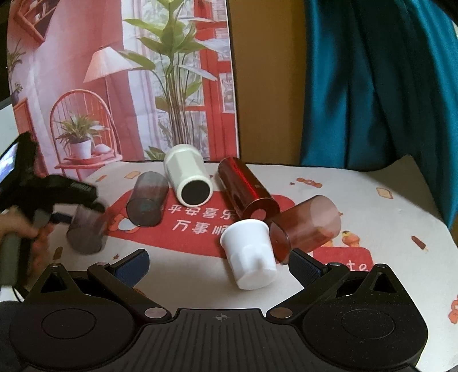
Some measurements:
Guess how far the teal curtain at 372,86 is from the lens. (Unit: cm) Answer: That's 30.7 cm.
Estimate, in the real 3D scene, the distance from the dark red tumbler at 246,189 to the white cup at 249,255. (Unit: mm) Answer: roughly 139 mm
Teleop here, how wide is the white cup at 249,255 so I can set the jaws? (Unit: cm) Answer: Somewhere near 5.3 cm.
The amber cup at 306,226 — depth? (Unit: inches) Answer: That's 9.7 in.
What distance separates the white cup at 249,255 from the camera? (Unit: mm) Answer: The camera is 223 mm from the white cup at 249,255.
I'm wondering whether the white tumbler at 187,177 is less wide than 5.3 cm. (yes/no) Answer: No
